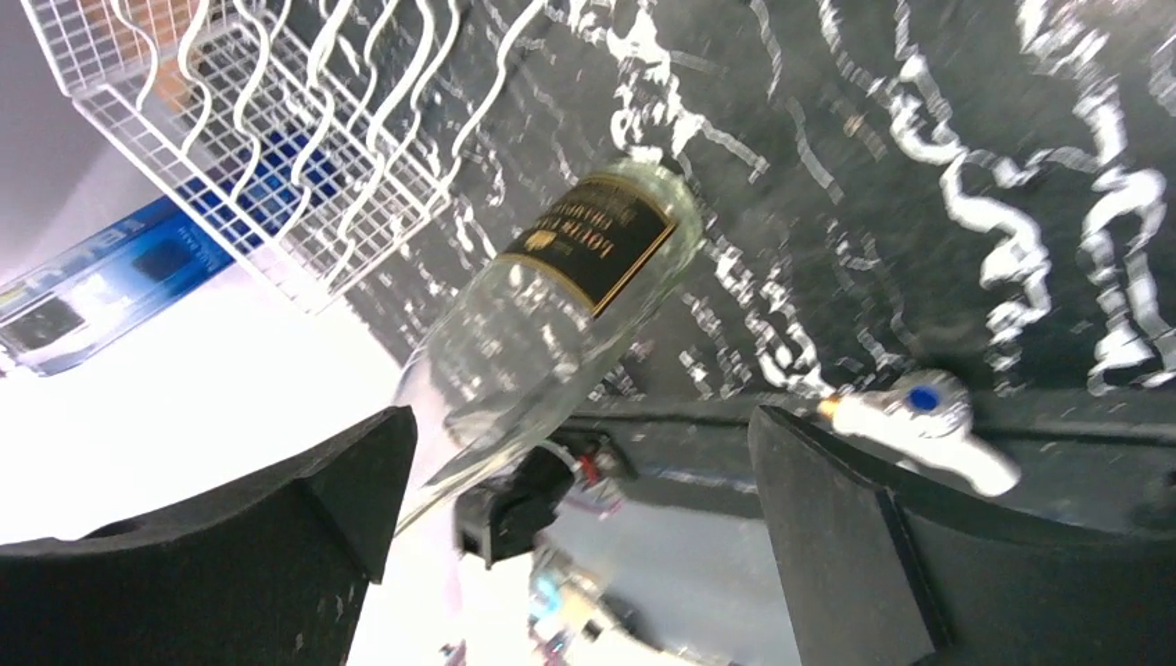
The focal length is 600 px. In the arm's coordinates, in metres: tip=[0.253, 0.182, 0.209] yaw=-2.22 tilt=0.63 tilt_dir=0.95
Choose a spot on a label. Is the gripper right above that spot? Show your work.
Label: at (598, 235)
Going straight down, the gripper lands at: (857, 89)
Gap right in the picture ≈ -0.078 m
Gap up in the picture ≈ -0.066 m
Picture right, in the arm's axes = (cos(yaw), sin(yaw)) = (cos(-2.22), sin(-2.22)) = (-0.605, -0.797)
Picture up, in the arm's axes = (-sin(yaw), cos(yaw)) = (0.797, -0.605)
Move = gap right * picture right + gap up * picture up = -0.078 * (-0.605, -0.797) + (-0.066) * (0.797, -0.605) = (-0.005, 0.102) m
Goal = tip + move = (0.253, 0.182) + (-0.005, 0.102) = (0.248, 0.284) m
Distance to move = sqrt((-0.005)^2 + 0.102^2) = 0.102 m
Lined up (within 0.02 m)? 0.102 >= 0.02, so no
